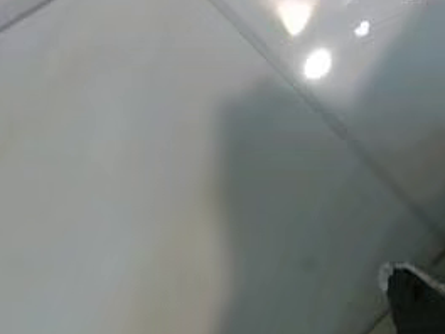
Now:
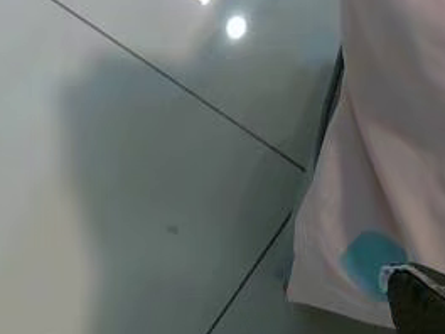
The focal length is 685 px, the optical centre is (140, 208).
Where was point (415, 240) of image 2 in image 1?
out of view
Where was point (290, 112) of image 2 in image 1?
[435, 175]
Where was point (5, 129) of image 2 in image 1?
[164, 129]
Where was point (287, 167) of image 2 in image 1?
[422, 228]
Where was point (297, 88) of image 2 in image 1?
out of view
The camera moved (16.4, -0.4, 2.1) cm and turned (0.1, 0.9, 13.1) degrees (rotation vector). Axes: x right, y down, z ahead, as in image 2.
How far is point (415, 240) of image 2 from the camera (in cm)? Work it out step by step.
Same point in image 1: out of view, so can't triangulate
Depth: about 38.6 cm
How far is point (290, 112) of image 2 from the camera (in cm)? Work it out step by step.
Same point in image 1: (435, 175)
Lens distortion: small
Without the rotation = (435, 175) rotated by (-0.1, -0.9, -13.1) degrees = (407, 112)
Disparity in x = 407 - 290 = 117 px
Pixels from centre = 407 - 140 = 267 px
Depth = (focal length * move right - pixels from centre * move ahead) / disparity = (685 * 16.4 - 267 * 2.1) / 117 = (11234 - 560.7) / 117 = 10673.3 / 117 = 91.2 cm
